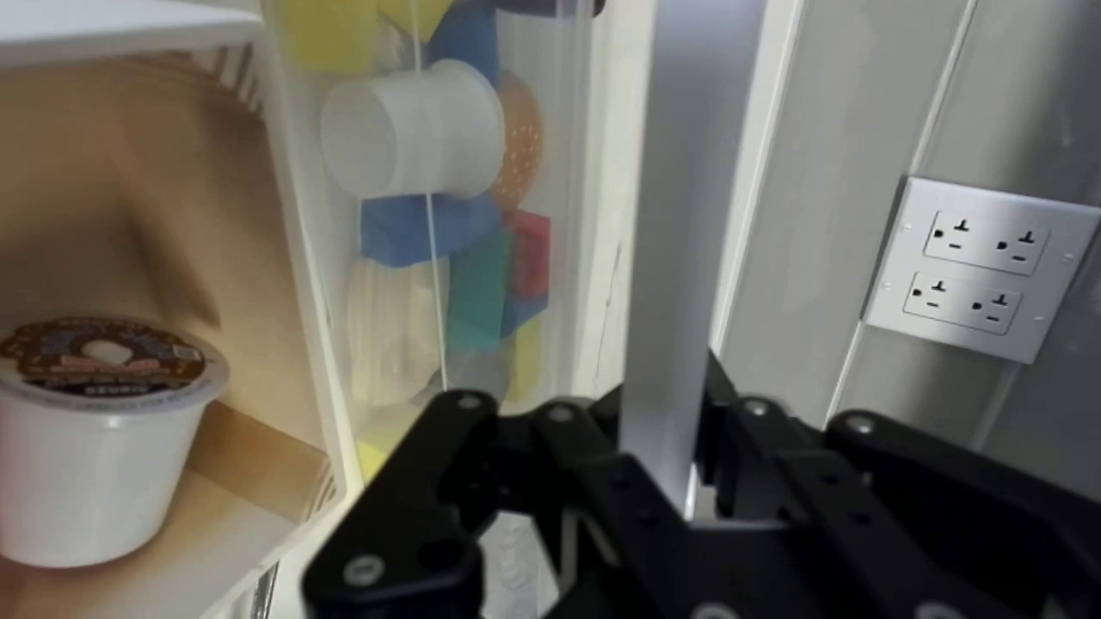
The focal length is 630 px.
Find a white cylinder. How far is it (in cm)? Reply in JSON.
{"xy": [113, 381], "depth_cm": 14.0}
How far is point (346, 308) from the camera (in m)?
0.244
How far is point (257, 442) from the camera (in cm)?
18.3
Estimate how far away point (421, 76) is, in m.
0.210
